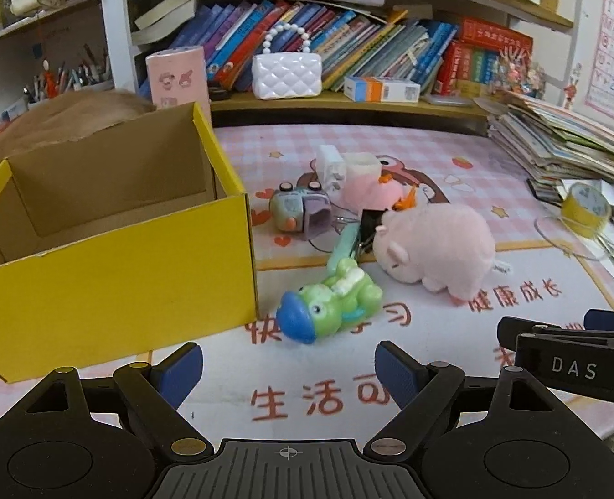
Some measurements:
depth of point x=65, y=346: 0.196 meters
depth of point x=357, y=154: 0.438 meters
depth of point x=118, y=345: 0.218 meters
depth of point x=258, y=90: 0.558 meters
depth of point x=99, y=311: 0.191 meters
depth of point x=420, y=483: 0.048 meters
